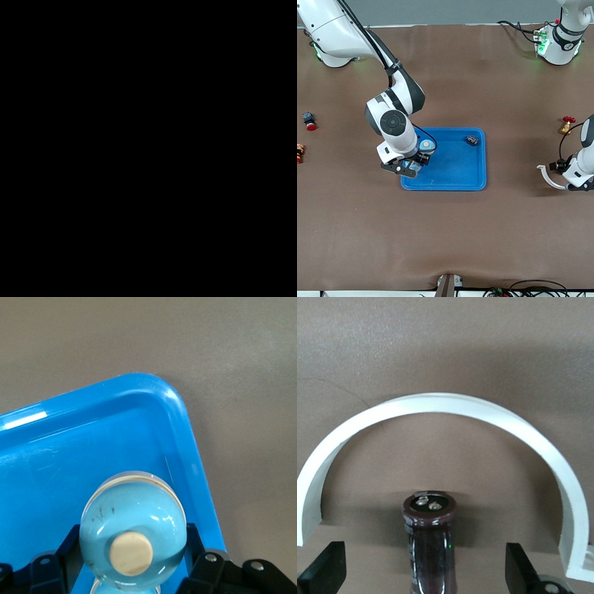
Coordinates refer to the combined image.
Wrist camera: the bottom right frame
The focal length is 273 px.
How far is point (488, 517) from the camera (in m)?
0.167
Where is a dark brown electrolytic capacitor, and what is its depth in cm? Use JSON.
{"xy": [430, 553], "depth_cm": 14.6}
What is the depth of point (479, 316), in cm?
13.0
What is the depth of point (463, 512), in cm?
16.7
